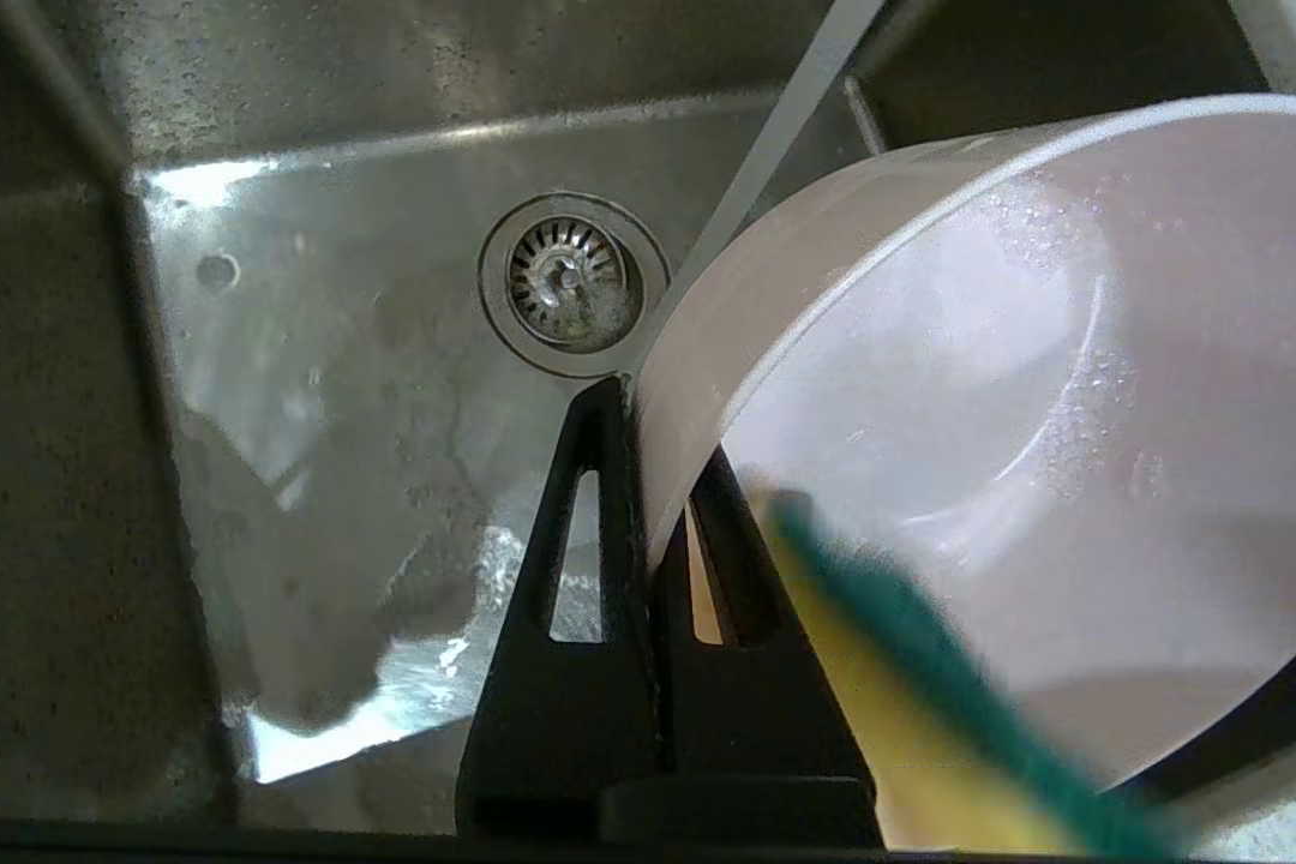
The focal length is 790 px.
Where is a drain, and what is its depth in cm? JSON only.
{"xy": [573, 265], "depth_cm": 45.9}
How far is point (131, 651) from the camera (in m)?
0.29
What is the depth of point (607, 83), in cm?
44.9
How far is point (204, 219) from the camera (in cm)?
42.0
